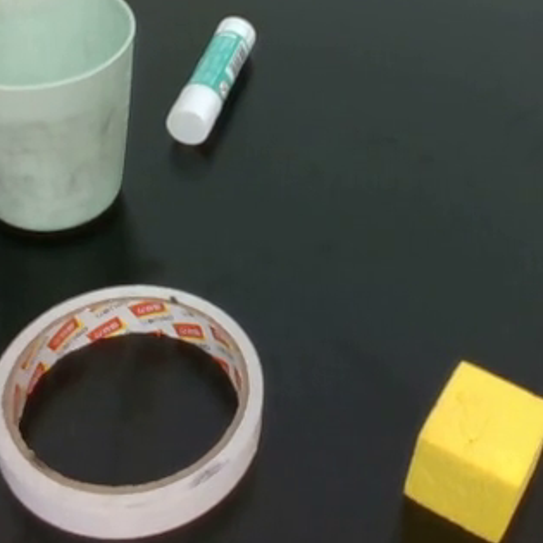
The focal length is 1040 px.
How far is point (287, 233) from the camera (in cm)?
45.4
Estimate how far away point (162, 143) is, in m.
0.493
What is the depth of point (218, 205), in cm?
46.4
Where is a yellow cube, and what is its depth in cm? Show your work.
Position in the image: (480, 452)
Edge pixels: (445, 519), (510, 382)
Size in pixels = sqrt((510 - 445)**2 + (519 - 382)**2) = 152 px
Real size ~ 5.1 cm
Depth = focal length * real size / size in pixels = 1040 * 5.1 / 152 = 34.9 cm
